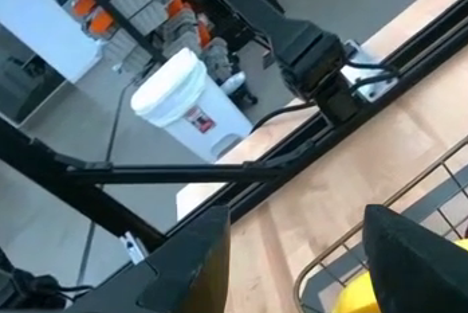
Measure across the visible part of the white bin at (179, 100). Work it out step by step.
Actual size ~ 36.5 cm
Edges: (169, 132), (219, 87)
Size in the image = sqrt((219 - 169)**2 + (132 - 87)**2) = 67 px
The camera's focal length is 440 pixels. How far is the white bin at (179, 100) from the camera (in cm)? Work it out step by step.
Distance = focal length * actual size / size in the image = 440 * 36.5 / 67 = 239.7 cm
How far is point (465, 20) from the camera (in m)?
0.600
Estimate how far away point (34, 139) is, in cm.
57.3
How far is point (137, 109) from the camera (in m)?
2.288
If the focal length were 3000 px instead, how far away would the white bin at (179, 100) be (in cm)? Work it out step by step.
Distance = focal length * actual size / size in the image = 3000 * 36.5 / 67 = 1634.3 cm
